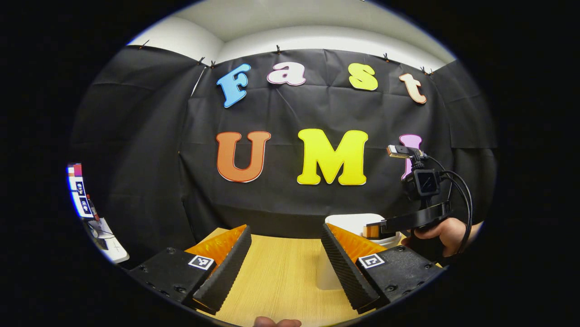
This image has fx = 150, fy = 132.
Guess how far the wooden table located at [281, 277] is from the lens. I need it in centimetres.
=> approximately 35.6 centimetres
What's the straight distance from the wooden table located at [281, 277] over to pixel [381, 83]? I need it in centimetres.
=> approximately 115.5 centimetres
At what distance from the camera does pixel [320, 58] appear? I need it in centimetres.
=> approximately 63.0 centimetres
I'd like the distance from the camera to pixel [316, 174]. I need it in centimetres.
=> approximately 65.6 centimetres
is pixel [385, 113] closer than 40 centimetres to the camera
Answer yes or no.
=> no
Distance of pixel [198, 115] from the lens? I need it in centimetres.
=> approximately 65.2 centimetres
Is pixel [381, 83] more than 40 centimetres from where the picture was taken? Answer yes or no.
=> yes
